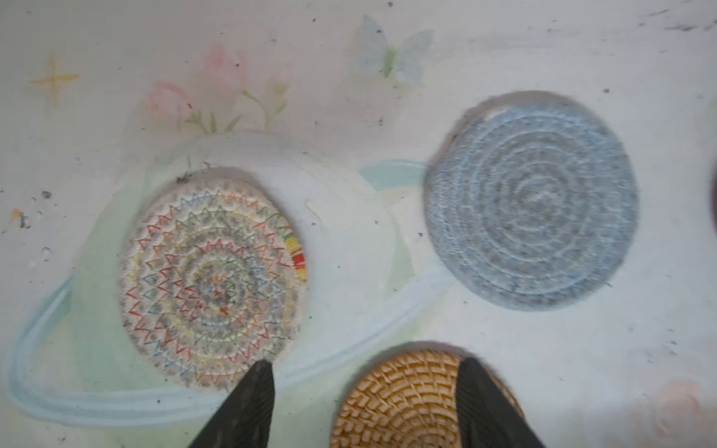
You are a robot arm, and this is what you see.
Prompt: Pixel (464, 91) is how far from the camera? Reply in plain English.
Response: Roughly 18.0 cm from the viewpoint.

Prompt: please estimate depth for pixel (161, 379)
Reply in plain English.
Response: I'd estimate 20.3 cm.

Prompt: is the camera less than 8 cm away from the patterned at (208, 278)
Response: no

